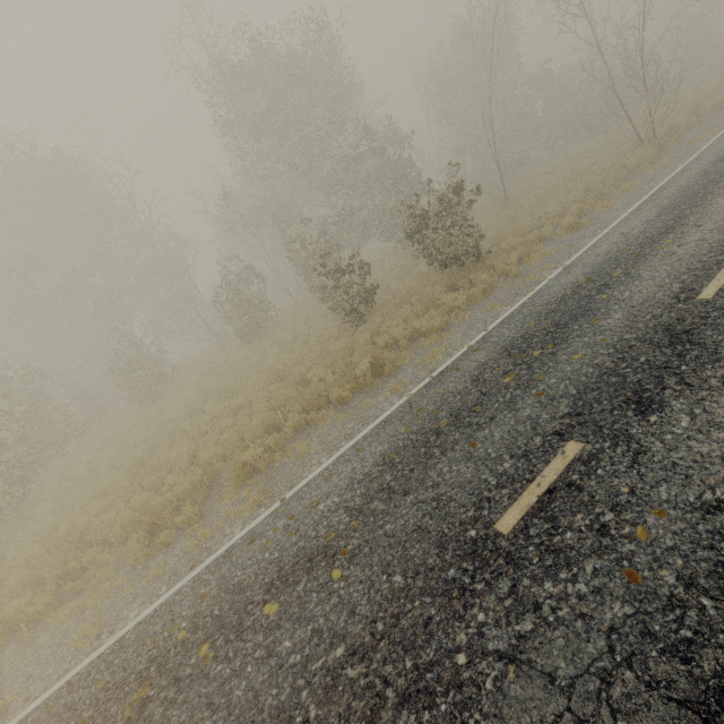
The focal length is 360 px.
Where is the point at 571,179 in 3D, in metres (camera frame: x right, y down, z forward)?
(10.76, -9.37, 18.56)

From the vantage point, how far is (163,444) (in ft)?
42.9

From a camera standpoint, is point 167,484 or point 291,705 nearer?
point 291,705

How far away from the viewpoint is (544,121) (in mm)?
31688

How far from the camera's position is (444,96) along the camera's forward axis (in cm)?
2758

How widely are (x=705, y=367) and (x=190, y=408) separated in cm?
1538

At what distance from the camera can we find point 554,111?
29859 millimetres

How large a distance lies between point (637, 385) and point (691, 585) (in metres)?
2.62

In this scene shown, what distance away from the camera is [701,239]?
279 inches

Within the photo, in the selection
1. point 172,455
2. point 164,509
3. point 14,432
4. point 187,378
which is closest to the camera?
point 164,509

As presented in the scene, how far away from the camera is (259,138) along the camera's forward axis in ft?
60.7

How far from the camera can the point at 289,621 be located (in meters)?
4.21

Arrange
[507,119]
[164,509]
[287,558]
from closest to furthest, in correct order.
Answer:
[287,558] < [164,509] < [507,119]

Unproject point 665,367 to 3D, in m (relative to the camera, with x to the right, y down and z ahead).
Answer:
(4.00, 0.07, 4.77)

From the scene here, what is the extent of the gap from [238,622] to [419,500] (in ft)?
9.03

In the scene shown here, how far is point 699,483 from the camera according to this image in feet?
11.1

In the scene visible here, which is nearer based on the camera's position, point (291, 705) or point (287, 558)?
point (291, 705)

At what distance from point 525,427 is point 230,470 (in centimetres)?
606

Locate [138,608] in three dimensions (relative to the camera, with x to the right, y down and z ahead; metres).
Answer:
(-3.79, 4.17, 6.13)

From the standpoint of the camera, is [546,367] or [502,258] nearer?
[546,367]

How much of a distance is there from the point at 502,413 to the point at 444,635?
3.15 meters

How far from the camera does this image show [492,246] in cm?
1427
